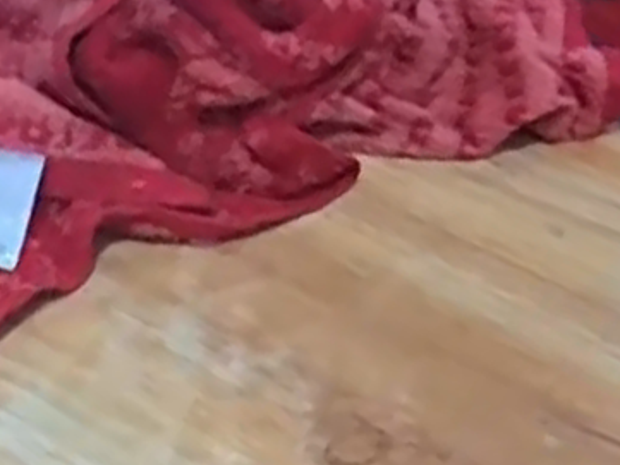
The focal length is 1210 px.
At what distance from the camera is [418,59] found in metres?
0.422

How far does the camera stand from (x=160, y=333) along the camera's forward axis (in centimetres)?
36.7

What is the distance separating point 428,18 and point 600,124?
0.072 meters

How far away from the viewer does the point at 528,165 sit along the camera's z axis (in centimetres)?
42.8

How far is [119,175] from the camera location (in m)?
0.392

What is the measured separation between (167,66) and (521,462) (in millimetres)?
165

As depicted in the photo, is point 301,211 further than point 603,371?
Yes

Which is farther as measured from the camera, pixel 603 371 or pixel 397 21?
pixel 397 21

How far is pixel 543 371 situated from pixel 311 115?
0.386ft

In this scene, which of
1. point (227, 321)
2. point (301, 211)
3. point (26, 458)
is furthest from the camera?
point (301, 211)

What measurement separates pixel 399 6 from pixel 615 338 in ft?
0.455

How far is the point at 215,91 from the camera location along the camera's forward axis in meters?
0.381

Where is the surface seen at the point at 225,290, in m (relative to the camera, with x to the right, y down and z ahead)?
(-0.026, 0.018, 0.380)

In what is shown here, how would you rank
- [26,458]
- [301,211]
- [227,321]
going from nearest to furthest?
1. [26,458]
2. [227,321]
3. [301,211]

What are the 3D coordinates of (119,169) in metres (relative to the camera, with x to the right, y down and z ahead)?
(-0.062, -0.020, 0.393)

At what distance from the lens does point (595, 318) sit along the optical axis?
14.93 inches

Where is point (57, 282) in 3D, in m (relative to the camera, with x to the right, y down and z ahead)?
(-0.079, 0.016, 0.376)

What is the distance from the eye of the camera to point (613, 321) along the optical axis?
14.89 inches

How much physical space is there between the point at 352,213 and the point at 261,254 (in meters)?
0.038

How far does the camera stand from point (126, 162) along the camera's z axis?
0.394m

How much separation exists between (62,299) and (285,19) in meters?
0.114

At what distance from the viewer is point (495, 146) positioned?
0.424 m

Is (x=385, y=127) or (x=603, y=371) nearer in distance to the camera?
(x=603, y=371)
